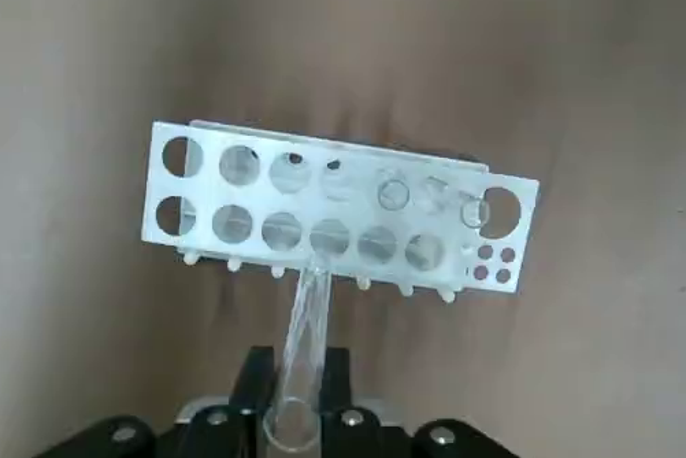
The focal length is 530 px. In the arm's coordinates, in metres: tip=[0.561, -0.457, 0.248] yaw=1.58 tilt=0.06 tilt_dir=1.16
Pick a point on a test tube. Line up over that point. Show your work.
Test tube: at (292, 423)
Going straight down, the gripper lands at: (301, 375)
Error right in the image ≈ -0.002 m
Error up in the image ≈ 0.003 m
Image right, in the arm's axes = (cos(yaw), sin(yaw)) = (cos(1.58), sin(1.58)) = (-0.009, 1.000)
Image up, in the arm's axes = (-sin(yaw), cos(yaw)) = (-1.000, -0.009)
Move = error right · image right + error up · image up = -0.002 · (-0.009, 1.000) + 0.003 · (-1.000, -0.009) = (-0.003, -0.002) m
Target = tip + move = (0.561, -0.457) + (-0.003, -0.002) = (0.558, -0.459) m
Length of the move = √((-0.003)² + (-0.002)²) = 0.004 m
Already lined up (within 0.02 m)? 0.004 < 0.02, so yes
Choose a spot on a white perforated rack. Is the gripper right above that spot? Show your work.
White perforated rack: at (259, 196)
Going straight down, the gripper lands at: (301, 375)
Error right in the image ≈ -0.025 m
Error up in the image ≈ 0.033 m
Image right, in the arm's axes = (cos(yaw), sin(yaw)) = (cos(1.58), sin(1.58)) = (-0.009, 1.000)
Image up, in the arm's axes = (-sin(yaw), cos(yaw)) = (-1.000, -0.009)
Move = error right · image right + error up · image up = -0.025 · (-0.009, 1.000) + 0.033 · (-1.000, -0.009) = (-0.033, -0.025) m
Target = tip + move = (0.561, -0.457) + (-0.033, -0.025) = (0.528, -0.482) m
Length of the move = √((-0.033)² + (-0.025)²) = 0.041 m
Lined up (within 0.02 m)? 0.041 ≥ 0.02, so no
